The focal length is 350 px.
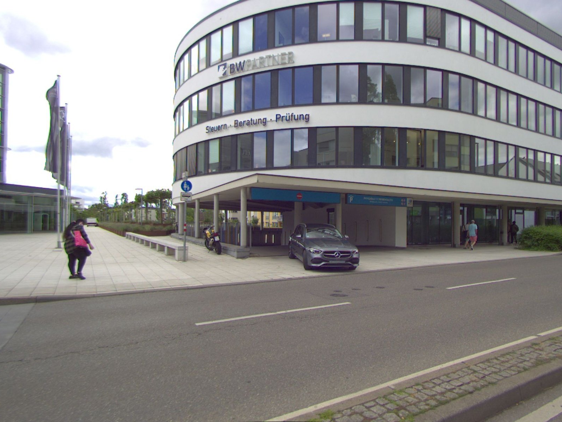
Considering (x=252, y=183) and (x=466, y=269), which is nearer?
(x=466, y=269)

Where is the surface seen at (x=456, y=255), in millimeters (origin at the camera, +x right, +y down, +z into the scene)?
(7921, 1903, 15487)

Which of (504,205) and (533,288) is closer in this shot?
(533,288)

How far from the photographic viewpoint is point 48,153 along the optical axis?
18.6 metres

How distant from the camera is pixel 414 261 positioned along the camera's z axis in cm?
1302

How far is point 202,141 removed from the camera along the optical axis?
2446 centimetres

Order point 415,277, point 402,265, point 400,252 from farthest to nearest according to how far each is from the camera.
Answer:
point 400,252 → point 402,265 → point 415,277

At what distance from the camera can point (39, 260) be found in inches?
413

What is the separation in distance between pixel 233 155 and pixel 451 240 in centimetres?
1507

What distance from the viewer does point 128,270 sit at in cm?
938

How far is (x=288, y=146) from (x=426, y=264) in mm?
13987

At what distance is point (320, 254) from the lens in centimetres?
1118

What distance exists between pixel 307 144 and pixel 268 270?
1221cm

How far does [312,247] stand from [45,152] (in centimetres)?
1596

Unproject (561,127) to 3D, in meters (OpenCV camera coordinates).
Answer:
(24.09, -6.89, 29.47)

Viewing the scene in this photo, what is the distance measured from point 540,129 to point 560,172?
5165mm

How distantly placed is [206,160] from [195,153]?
5.53 ft

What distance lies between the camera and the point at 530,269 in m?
10.8

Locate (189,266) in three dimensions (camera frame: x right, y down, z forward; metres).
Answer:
(-2.72, 1.58, 10.32)

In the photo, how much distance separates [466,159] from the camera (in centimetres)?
2248

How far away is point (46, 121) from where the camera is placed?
59.6 feet

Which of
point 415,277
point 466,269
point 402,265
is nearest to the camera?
point 415,277

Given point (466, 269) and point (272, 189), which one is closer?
point (466, 269)
